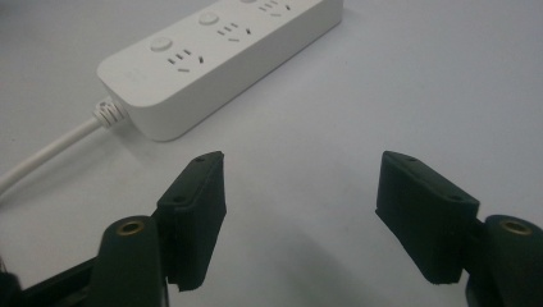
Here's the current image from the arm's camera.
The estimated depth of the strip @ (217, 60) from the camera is 0.175 metres.
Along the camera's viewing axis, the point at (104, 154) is 0.177 metres out.
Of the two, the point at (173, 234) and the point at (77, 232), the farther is the point at (77, 232).
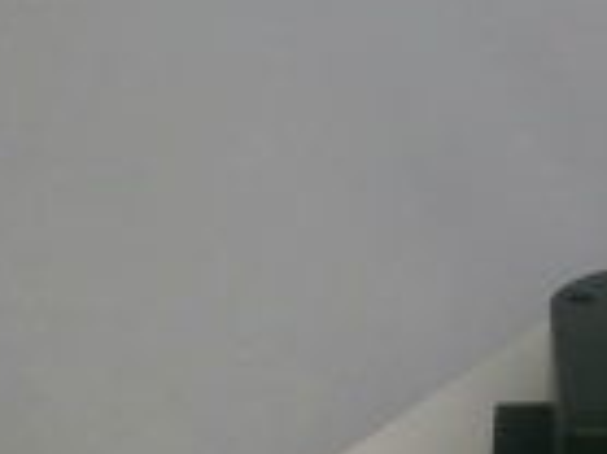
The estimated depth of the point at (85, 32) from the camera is 0.188 metres.
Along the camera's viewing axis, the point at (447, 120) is 0.166 metres out.
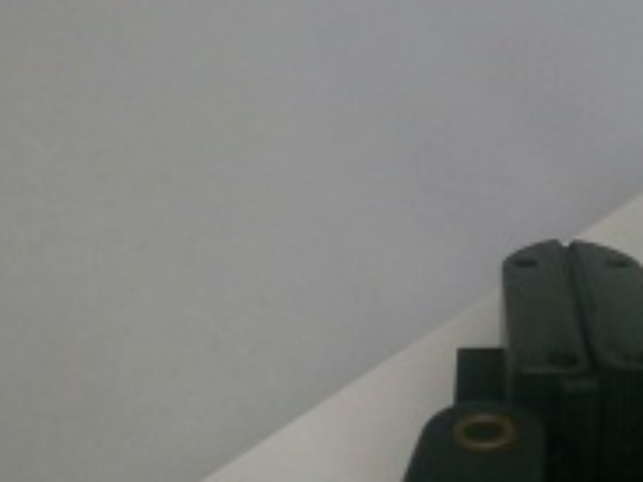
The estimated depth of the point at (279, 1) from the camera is 0.191 metres.
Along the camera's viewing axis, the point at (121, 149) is 0.181 metres out.
